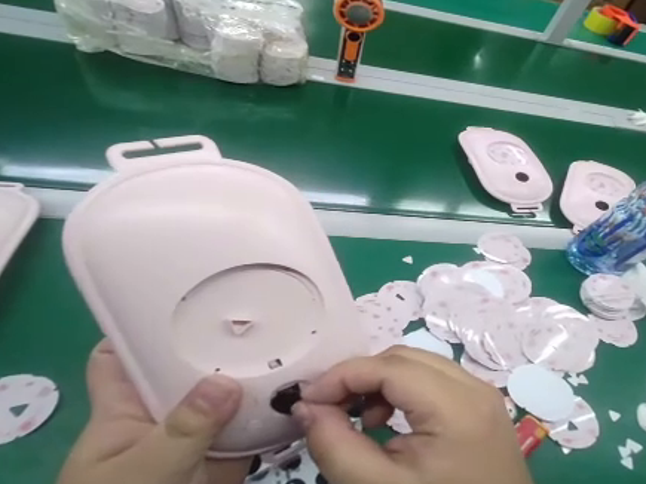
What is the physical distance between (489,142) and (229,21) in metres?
0.359

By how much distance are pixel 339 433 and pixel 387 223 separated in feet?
1.031

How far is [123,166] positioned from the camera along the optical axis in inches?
8.01

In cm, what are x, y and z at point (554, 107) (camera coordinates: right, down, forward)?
(36.4, -28.6, 67.1)

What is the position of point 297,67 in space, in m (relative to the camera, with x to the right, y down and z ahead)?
(-0.029, -0.290, 0.599)

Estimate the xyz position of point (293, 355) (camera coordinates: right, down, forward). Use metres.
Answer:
(-0.011, 0.065, 0.215)

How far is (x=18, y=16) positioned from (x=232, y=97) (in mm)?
295

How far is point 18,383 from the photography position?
0.364 m

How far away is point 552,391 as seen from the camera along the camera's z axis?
0.359m

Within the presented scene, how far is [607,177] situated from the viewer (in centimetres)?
52.2

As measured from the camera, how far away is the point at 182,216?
0.195 m

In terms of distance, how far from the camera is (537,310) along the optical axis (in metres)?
0.403

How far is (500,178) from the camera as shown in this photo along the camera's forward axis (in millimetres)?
505

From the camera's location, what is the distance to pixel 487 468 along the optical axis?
164 mm

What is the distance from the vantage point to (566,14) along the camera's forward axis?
0.815 metres
